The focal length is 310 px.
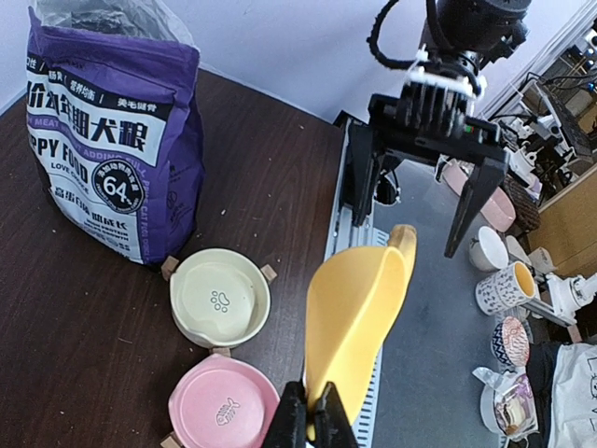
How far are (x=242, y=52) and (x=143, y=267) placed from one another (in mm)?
571

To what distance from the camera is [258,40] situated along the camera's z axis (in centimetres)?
64.8

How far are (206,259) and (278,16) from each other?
0.565 metres

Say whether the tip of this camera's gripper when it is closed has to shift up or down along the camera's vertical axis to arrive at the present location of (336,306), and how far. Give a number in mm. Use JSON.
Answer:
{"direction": "up", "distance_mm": 25}

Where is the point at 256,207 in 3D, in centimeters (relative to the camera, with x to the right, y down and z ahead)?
(-8.4, -4.3, 52.6)

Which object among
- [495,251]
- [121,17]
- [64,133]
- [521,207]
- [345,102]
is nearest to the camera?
[121,17]

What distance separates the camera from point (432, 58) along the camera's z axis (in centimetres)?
20.7

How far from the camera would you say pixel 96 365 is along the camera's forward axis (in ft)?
1.001

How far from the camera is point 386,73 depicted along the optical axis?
26.18 inches

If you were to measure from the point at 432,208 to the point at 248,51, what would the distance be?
1.951 ft

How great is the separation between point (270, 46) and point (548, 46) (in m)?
0.656

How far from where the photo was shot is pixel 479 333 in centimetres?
58.7

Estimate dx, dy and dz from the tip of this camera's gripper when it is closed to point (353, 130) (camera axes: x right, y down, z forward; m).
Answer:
(0.033, -0.127, 0.125)

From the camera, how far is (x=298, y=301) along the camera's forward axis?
46.9 cm

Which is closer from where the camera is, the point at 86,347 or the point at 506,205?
the point at 86,347

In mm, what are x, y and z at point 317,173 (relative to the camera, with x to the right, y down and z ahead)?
(23, -122, 630)

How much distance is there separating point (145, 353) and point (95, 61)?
329 millimetres

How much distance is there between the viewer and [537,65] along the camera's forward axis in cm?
51.3

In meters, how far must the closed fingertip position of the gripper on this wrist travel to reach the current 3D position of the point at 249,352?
0.334

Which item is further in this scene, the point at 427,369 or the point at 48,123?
the point at 427,369

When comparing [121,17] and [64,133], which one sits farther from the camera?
[64,133]

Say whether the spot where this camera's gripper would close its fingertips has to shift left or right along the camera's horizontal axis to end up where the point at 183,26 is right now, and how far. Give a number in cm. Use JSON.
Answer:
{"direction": "left", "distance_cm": 9.3}

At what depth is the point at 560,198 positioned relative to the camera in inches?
86.20

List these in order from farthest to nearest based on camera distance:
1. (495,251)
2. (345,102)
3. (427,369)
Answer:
(345,102)
(495,251)
(427,369)

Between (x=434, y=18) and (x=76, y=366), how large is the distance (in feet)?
1.672

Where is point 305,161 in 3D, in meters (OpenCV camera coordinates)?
(-0.002, -0.146, 0.634)

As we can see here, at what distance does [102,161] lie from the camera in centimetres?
24.6
